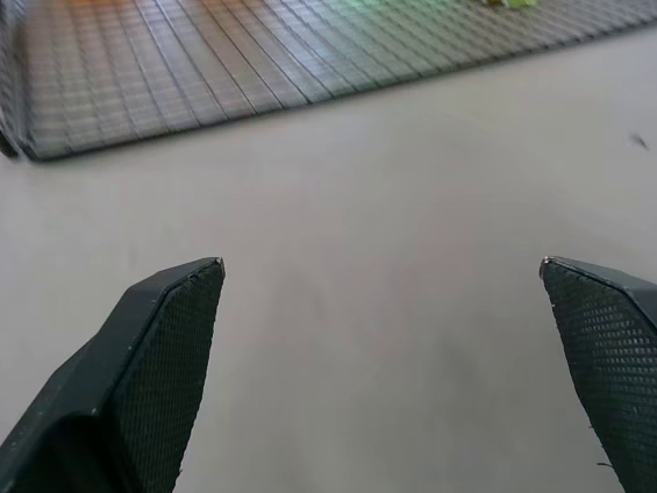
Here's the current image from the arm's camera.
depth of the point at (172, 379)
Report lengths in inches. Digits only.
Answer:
2.9
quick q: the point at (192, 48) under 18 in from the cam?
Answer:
Yes.
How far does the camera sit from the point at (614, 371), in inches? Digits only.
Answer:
2.9
